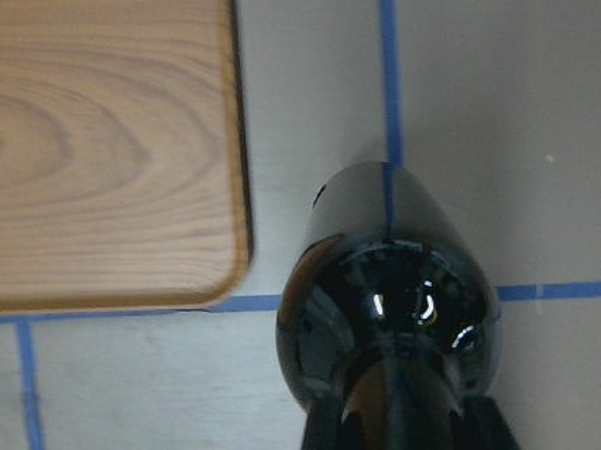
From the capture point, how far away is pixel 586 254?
1.309 ft

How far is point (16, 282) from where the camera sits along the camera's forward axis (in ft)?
1.408

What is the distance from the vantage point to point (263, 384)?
42.9 centimetres

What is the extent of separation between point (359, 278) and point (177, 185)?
0.777 feet

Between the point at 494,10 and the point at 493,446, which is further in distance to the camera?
the point at 494,10

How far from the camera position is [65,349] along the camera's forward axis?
1.430 feet

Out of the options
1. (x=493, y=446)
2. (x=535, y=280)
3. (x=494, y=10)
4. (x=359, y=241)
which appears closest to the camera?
(x=493, y=446)

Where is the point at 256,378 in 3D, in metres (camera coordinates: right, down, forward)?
(-0.028, 0.099, 0.429)

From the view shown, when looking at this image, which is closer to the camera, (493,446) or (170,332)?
(493,446)

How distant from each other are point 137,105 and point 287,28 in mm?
102

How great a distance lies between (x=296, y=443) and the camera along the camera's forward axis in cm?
43.4

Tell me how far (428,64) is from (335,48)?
0.057 metres

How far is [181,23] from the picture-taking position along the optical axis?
15.54 inches

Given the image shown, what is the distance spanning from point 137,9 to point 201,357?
0.220 meters

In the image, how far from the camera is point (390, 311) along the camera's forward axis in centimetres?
18.9

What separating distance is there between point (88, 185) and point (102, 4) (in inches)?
4.31

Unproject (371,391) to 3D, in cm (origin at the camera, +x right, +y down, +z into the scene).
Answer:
(1.8, 4.1, 16.3)

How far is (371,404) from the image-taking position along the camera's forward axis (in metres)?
0.156

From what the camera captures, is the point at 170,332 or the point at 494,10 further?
the point at 170,332

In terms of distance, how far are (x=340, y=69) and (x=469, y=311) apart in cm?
23.3

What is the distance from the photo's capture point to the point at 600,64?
14.94 inches

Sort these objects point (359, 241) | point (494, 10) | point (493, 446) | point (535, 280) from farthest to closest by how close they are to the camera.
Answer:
point (535, 280), point (494, 10), point (359, 241), point (493, 446)

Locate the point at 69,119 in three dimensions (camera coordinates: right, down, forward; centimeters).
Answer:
(-14.0, -6.5, 40.9)
